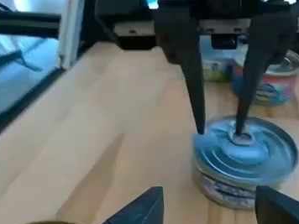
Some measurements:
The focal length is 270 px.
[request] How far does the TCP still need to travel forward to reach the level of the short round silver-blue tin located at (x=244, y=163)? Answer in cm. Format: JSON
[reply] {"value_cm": 10}
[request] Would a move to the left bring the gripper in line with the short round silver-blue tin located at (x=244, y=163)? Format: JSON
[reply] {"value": false}
